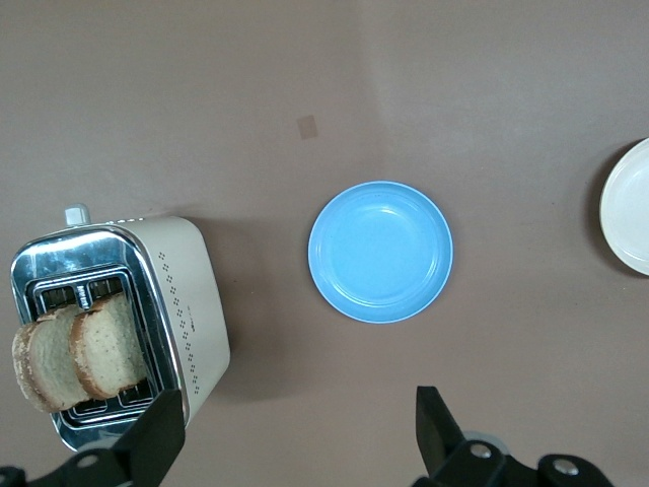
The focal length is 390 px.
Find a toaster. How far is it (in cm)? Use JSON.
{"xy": [149, 259], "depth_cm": 40.3}
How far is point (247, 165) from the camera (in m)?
0.554
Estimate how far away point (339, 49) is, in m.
0.529
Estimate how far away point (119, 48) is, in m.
0.540
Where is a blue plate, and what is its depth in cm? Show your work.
Pixel: (379, 242)
Edges: (330, 302), (431, 200)
Size in pixels = sqrt((431 - 330)**2 + (302 - 200)**2) = 144 px
Real size ~ 19.8 cm
Distance = focal length * real size / size in pixels = 390 * 19.8 / 144 = 53.6 cm
